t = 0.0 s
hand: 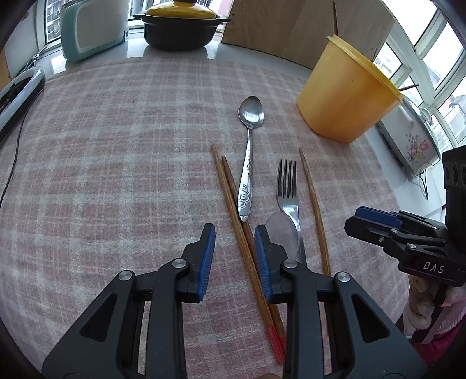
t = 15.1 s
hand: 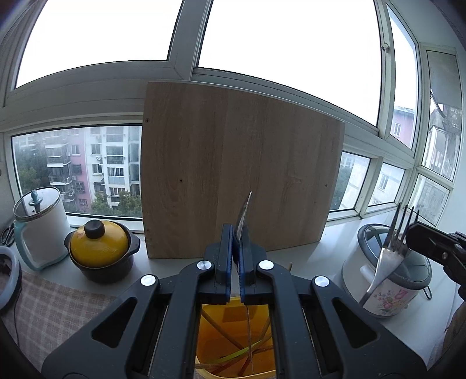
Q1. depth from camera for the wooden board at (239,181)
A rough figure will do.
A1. about 41 centimeters

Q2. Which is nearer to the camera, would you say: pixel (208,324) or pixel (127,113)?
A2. pixel (208,324)

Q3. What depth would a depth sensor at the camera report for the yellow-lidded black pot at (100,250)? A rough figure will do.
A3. about 27 centimeters

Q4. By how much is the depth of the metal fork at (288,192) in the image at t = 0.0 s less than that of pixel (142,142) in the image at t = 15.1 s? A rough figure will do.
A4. 15 centimeters

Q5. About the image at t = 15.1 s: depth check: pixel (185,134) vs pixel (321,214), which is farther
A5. pixel (321,214)

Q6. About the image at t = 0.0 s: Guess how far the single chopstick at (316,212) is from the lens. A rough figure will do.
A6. about 18 centimeters

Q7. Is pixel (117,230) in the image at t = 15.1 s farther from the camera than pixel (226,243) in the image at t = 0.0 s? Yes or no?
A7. yes

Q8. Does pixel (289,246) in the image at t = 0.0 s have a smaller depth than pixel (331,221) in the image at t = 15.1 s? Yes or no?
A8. yes

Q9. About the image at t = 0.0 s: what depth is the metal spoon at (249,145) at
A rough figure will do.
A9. about 19 centimeters

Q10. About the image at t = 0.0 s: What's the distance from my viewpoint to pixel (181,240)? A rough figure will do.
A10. about 13 centimeters

